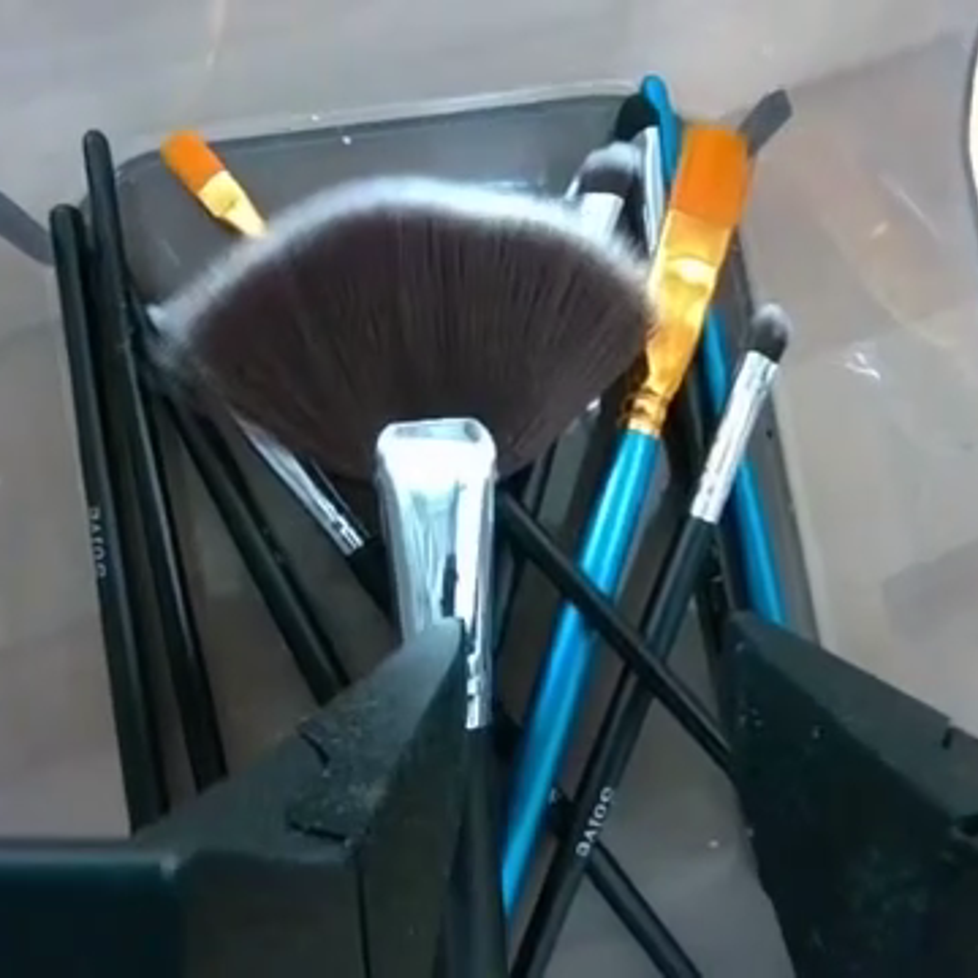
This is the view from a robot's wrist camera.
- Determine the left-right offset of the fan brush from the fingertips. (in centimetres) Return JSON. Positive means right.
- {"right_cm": -2.7}
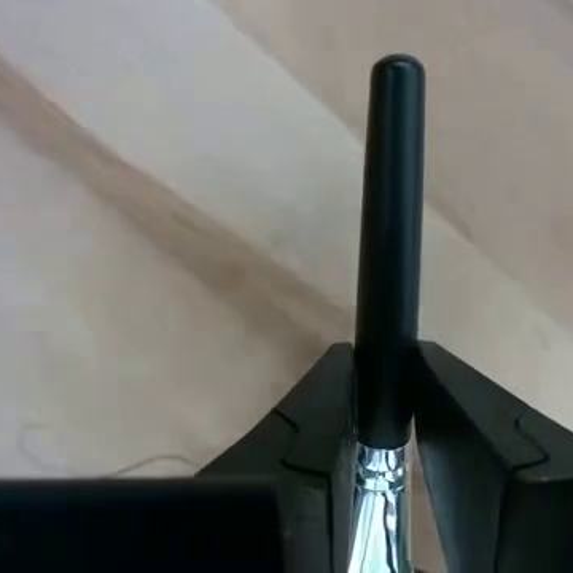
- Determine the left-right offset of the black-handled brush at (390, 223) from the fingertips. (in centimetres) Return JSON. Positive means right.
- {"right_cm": -0.2}
